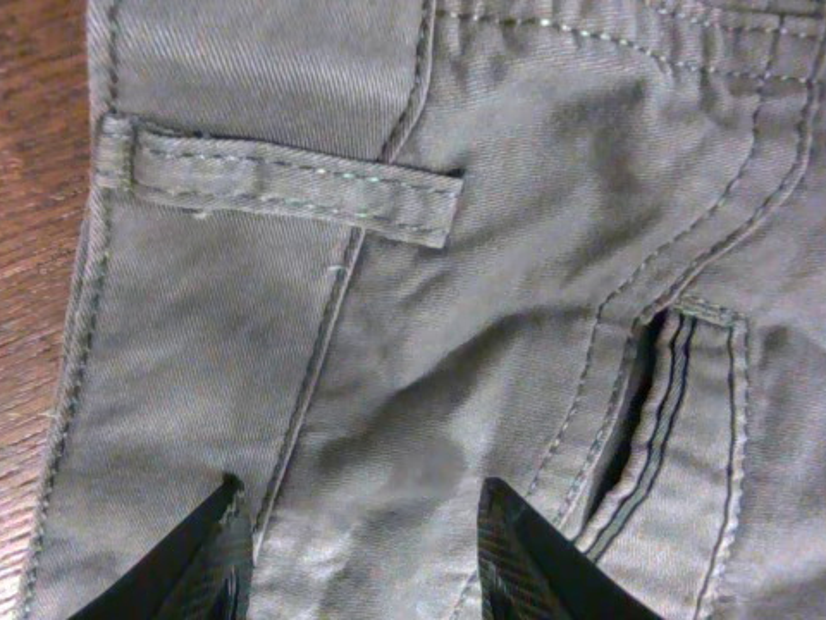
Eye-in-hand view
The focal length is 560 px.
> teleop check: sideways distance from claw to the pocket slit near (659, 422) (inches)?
right by 2.5 inches
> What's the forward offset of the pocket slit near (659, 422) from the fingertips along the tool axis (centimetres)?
2.5 centimetres
